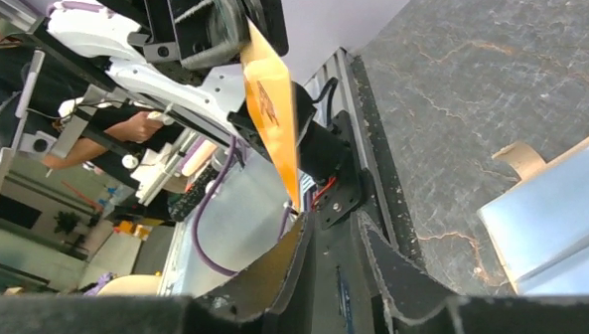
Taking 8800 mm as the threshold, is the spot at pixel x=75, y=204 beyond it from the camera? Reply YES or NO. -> NO
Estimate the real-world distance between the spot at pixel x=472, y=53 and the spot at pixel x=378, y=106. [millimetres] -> approximately 147 mm
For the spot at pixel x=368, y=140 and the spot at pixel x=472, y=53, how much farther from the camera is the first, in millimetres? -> approximately 90 mm
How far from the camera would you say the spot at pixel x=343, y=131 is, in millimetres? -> approximately 592 mm
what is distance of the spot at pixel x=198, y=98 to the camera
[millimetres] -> approximately 523 mm
